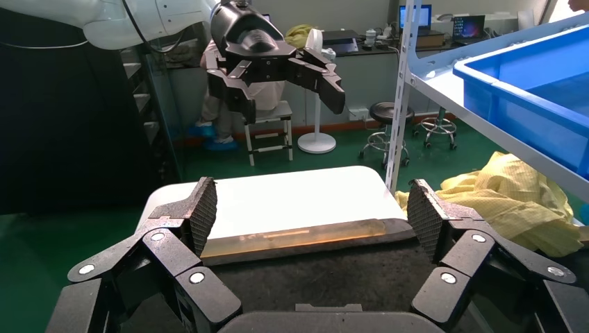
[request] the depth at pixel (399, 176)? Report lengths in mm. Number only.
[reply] 2221
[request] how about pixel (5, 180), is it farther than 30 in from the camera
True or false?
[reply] true
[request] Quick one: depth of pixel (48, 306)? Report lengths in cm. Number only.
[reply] 144.6
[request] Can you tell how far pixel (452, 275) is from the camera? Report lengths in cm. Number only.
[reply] 8.1
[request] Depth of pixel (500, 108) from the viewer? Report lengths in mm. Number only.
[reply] 380
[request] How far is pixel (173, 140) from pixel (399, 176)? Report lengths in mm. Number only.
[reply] 1621
